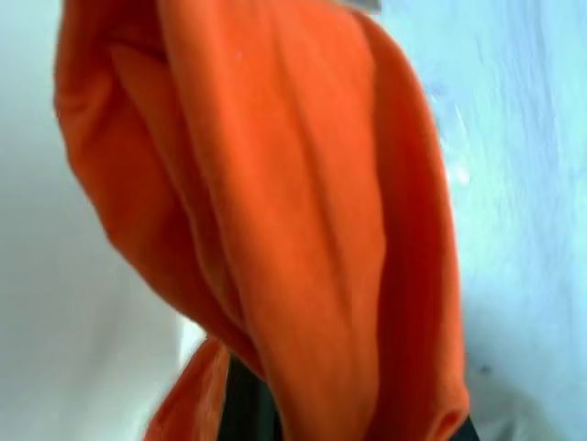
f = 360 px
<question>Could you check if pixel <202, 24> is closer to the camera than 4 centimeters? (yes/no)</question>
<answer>No</answer>
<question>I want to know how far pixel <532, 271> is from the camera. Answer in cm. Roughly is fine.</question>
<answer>Roughly 58 centimeters.</answer>
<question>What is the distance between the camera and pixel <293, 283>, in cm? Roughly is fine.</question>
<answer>It's 6 centimeters away.</answer>
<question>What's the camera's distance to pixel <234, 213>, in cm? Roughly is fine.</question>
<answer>That's 6 centimeters.</answer>
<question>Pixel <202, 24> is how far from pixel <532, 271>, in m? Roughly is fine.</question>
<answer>approx 0.67 meters</answer>
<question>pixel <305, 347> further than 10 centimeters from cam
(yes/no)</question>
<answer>No</answer>
